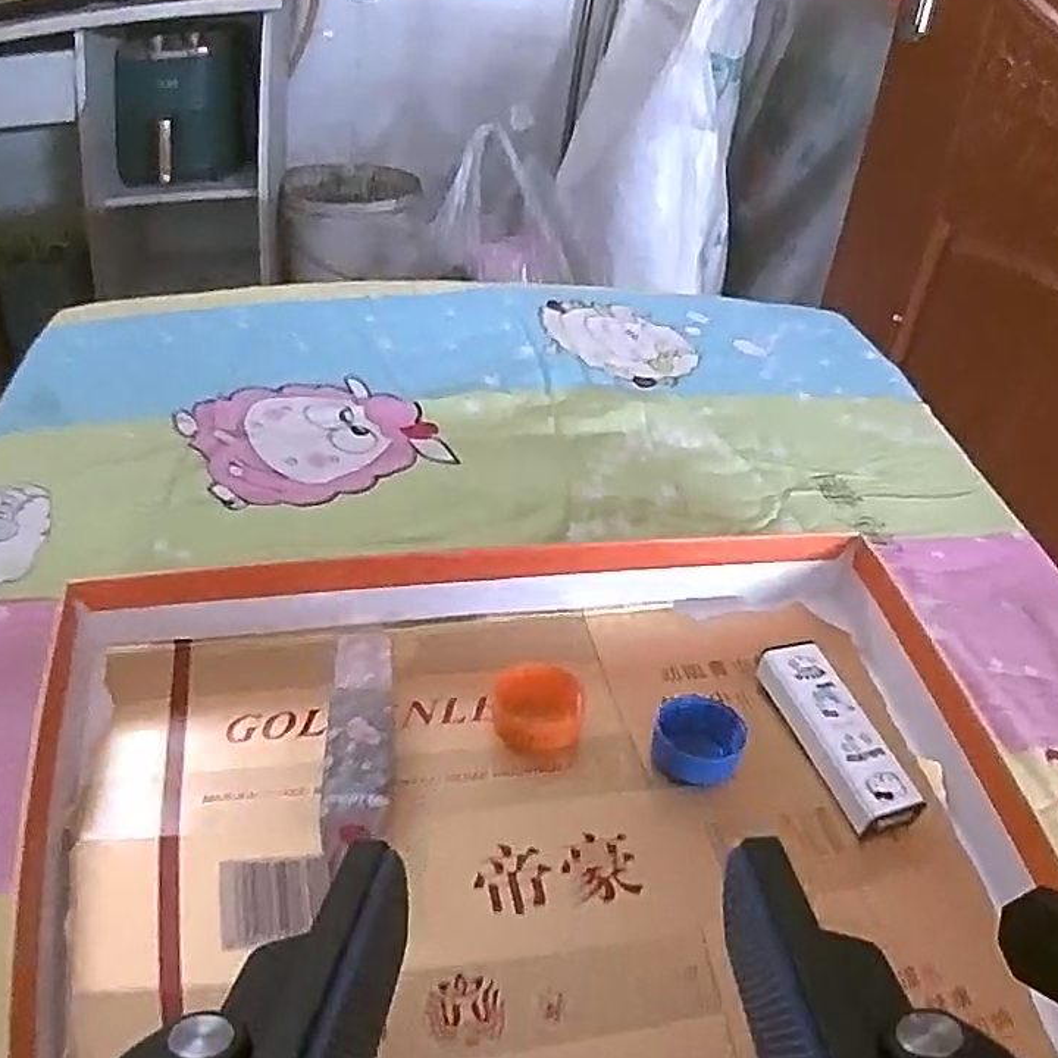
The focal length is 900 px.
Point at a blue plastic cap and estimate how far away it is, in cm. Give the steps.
Pixel: (698, 739)
Endpoints: (654, 731), (741, 752)
Size in pixels = √((741 - 654)² + (752 - 731)²) = 89 px
Physical size ≈ 3.0 cm
Depth = focal length × physical size / size in pixels = 900 × 3.0 / 89 = 30.3 cm
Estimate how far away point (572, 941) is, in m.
0.241
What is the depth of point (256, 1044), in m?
0.078
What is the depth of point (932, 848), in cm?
28.0
